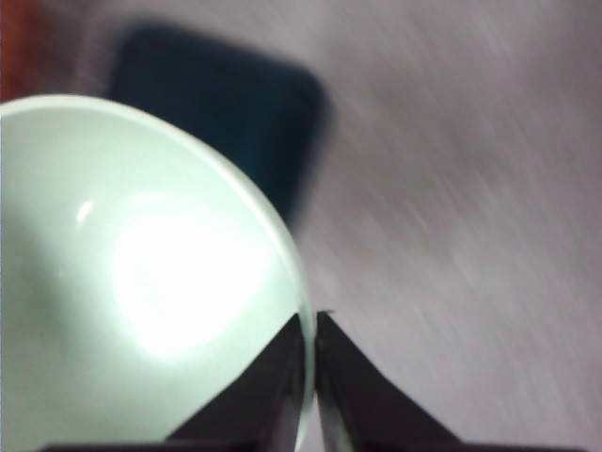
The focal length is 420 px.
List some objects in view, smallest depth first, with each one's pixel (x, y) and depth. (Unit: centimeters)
- dark blue rectangular object: [265, 115]; 28.4 cm
- red object: [23, 28]; 29.3 cm

